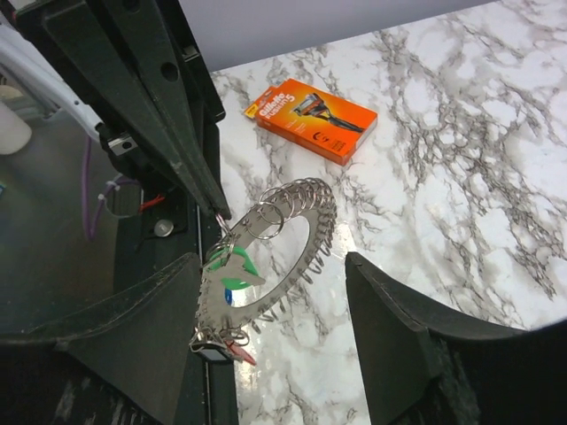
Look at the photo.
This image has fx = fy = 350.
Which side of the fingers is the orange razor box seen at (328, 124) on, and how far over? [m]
right 0.075 m
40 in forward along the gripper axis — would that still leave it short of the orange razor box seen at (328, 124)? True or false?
false
